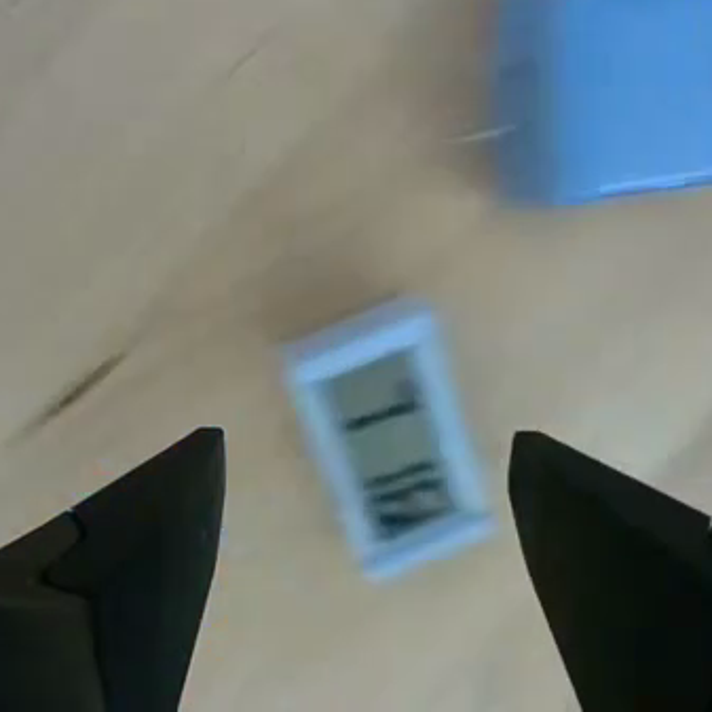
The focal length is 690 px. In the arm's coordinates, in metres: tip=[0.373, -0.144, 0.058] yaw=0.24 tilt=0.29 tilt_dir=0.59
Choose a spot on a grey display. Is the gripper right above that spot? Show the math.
Grey display: pixel (389, 438)
Where the gripper would land: (285, 367)
Error right in the picture ≈ 0.023 m
Error up in the picture ≈ -0.017 m
Picture right, in the arm's axes = (cos(yaw), sin(yaw)) = (cos(0.24), sin(0.24)) = (0.971, 0.238)
Picture up, in the arm's axes = (-sin(yaw), cos(yaw)) = (-0.238, 0.971)
Move = error right × picture right + error up × picture up = 0.023 × (0.971, 0.238) + (-0.017) × (-0.238, 0.971) = (0.026, -0.011) m
Goal = tip + move = (0.373, -0.144) + (0.026, -0.011) = (0.399, -0.155) m
Distance to move = √(0.026² + (-0.011)²) = 0.028 m
Lined up (within 0.02 m)? 0.028 ≥ 0.02, so no
